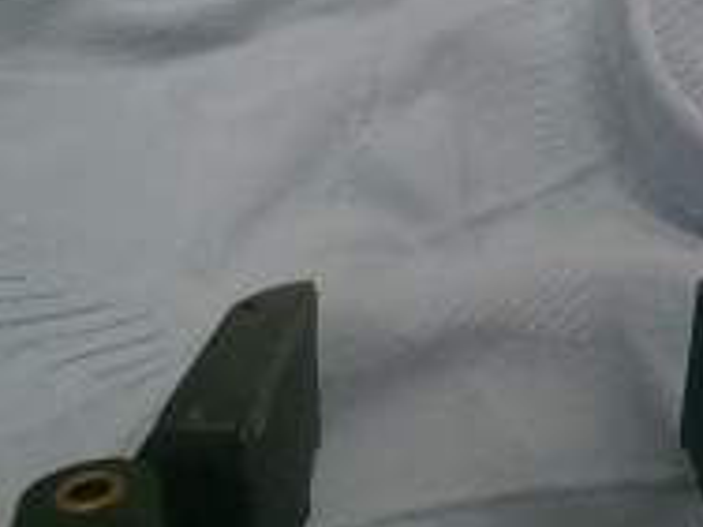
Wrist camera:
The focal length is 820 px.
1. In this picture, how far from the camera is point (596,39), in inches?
7.4 in
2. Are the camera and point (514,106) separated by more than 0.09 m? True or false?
true
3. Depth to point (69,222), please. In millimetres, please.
184 mm
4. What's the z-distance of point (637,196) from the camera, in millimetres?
175 mm
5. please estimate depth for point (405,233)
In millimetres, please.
178 mm
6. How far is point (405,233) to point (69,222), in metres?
0.073 m
